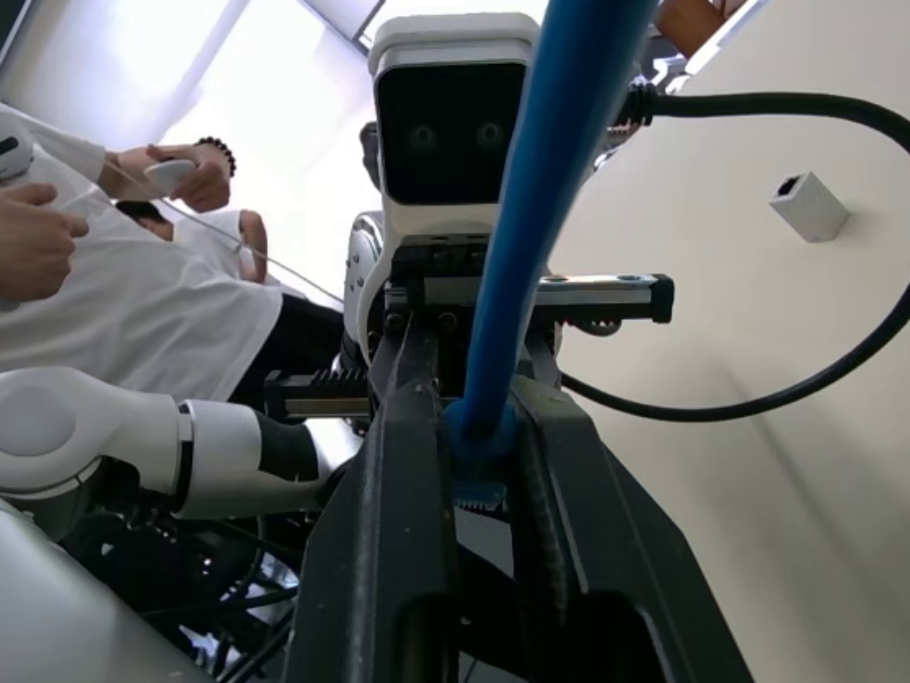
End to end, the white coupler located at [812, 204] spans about 4.0 cm.
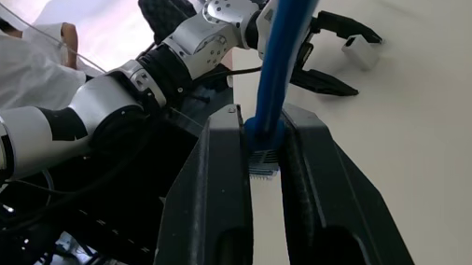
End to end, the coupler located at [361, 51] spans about 3.8 cm.
